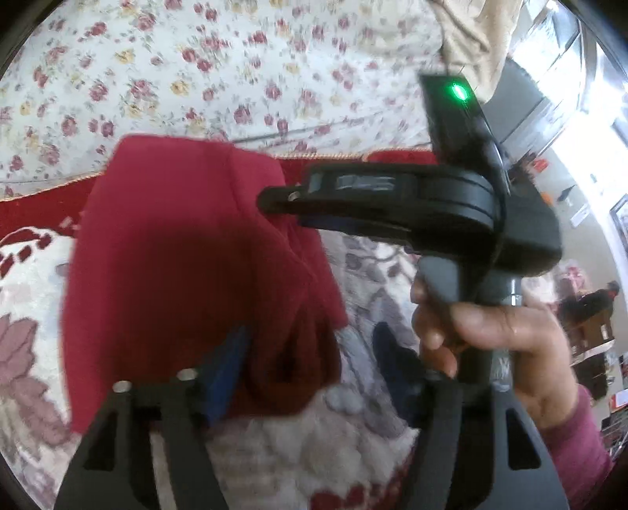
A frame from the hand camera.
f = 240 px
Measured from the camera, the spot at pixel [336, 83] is 13.5 inches away.
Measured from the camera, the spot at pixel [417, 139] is 19.9 inches away.
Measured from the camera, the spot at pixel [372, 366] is 8.0 inches away.
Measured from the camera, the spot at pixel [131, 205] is 5.5 inches away.
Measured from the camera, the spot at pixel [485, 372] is 3.7 inches away.
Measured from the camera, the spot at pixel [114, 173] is 5.5 inches away.
